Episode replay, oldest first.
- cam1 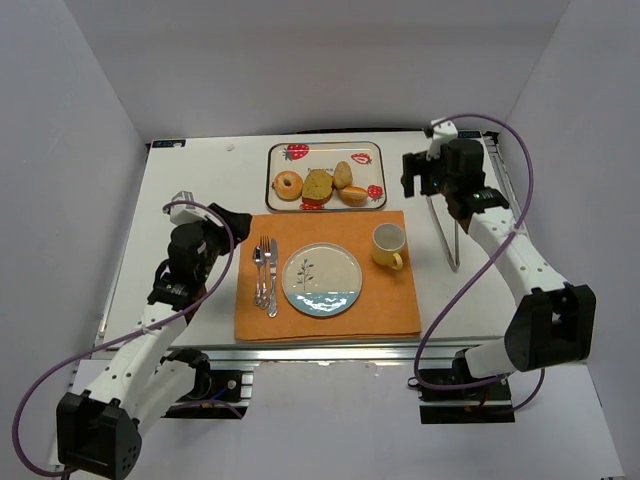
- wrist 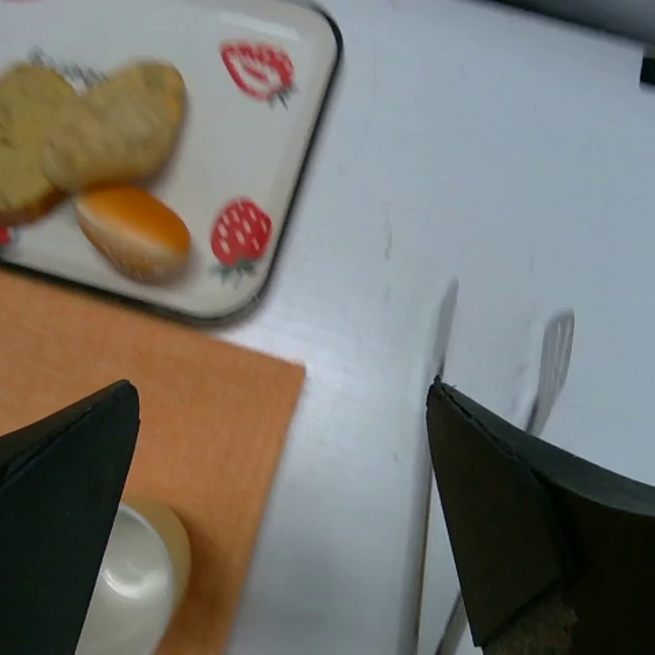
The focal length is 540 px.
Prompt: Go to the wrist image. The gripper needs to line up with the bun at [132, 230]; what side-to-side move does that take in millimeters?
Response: left 105 millimetres

